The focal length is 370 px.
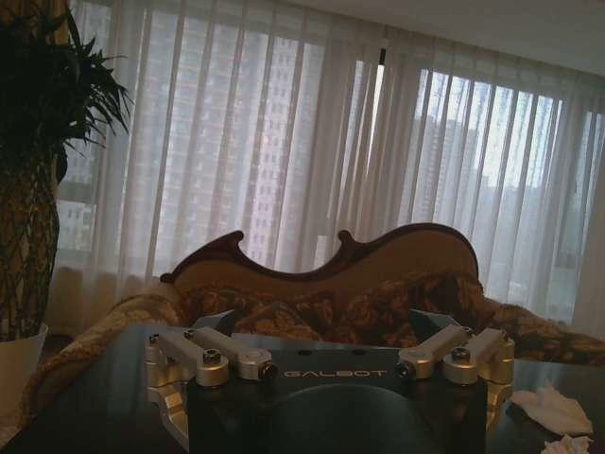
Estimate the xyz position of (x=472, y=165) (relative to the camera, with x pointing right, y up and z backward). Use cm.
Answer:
(122.7, 47.8, -270.2)

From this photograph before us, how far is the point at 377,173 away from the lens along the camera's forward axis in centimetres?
259.3

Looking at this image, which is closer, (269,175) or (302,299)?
(302,299)

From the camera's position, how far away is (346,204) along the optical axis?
256.7cm

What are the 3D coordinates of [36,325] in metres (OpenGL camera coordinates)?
(-1.197, -0.422, -1.649)

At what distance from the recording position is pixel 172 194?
2.37 meters

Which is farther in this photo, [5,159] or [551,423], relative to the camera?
[5,159]

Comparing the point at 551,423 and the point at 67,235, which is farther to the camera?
the point at 67,235

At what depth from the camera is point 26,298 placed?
5.191ft

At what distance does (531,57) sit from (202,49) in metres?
2.12

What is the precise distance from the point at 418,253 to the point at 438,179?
3.084 feet

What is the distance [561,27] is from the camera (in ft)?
6.61

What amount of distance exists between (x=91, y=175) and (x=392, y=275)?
6.305 ft

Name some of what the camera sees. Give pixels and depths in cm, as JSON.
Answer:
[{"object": "wads", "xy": [552, 416], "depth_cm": 50.0}, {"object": "sofa", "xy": [332, 283], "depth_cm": 190.7}]

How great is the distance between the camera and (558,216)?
2839 mm

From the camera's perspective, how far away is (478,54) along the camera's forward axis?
8.709 feet

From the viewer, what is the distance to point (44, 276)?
1.62 metres

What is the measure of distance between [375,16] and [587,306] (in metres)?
2.18
